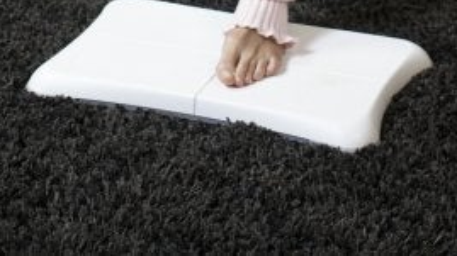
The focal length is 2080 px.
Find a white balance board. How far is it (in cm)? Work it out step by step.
Position in the image: (191, 85)
Edge pixels: (38, 68), (425, 68)
Span in the image = 425 - 38 = 387 px
Physical span ≈ 49.5 cm
Distance = focal length × physical span / span in the image = 2080 × 49.5 / 387 = 266.0 cm
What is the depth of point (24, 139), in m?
2.552
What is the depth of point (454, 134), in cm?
258.7
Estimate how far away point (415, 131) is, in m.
2.594
